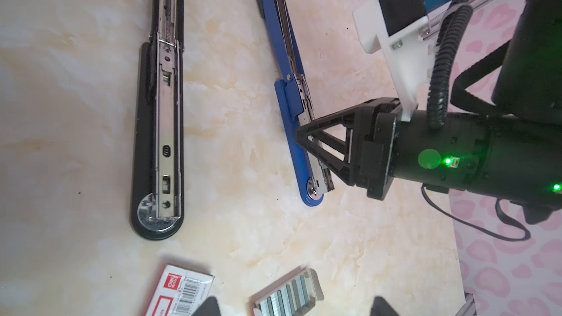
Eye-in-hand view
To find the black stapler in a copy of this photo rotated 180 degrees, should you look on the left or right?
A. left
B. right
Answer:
B. right
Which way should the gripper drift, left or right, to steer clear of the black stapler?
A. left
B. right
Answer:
B. right
